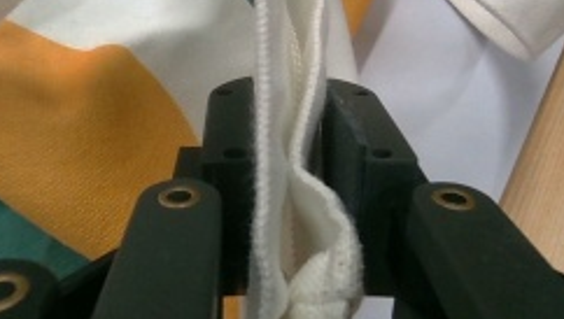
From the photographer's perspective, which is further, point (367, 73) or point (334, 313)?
point (367, 73)

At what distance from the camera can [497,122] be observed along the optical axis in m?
0.19

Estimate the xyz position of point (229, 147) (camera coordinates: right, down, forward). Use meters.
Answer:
(-0.009, -0.002, 0.086)

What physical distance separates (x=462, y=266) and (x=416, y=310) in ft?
0.06

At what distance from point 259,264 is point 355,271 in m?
0.01

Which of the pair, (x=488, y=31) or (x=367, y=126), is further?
(x=488, y=31)

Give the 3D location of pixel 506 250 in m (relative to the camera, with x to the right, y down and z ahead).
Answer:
(0.028, 0.011, 0.066)

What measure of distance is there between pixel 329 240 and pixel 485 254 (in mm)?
26

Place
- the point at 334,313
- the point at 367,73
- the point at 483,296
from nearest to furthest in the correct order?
the point at 483,296
the point at 334,313
the point at 367,73

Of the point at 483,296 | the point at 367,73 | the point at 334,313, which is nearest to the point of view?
the point at 483,296

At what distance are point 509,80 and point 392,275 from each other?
14.1 cm

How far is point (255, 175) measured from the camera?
84 mm

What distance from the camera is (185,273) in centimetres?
6.1

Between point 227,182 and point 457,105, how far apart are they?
0.435 feet

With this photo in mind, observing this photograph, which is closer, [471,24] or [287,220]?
[287,220]

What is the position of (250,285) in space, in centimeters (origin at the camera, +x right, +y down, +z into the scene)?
(-0.5, 2.0, 8.2)

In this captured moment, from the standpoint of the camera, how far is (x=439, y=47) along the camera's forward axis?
203 millimetres

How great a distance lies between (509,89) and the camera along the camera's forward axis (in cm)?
19.5

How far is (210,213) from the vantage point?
72 millimetres

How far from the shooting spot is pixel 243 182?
83 millimetres

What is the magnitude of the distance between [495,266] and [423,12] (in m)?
0.17

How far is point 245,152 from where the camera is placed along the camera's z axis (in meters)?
0.09

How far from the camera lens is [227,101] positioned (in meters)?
0.10
